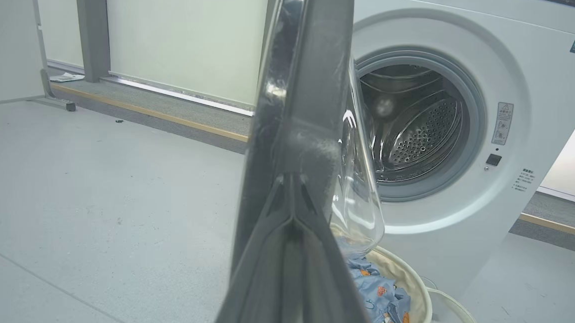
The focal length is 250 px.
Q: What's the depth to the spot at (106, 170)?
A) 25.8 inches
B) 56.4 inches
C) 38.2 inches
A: C) 38.2 inches
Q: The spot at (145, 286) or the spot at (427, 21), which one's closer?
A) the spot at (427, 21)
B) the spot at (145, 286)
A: A) the spot at (427, 21)
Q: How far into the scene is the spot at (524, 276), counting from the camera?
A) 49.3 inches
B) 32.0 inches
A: B) 32.0 inches
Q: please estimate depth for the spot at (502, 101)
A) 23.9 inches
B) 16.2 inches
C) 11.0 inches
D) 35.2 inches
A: B) 16.2 inches
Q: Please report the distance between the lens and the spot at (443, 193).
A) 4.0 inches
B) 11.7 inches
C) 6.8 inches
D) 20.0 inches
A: D) 20.0 inches
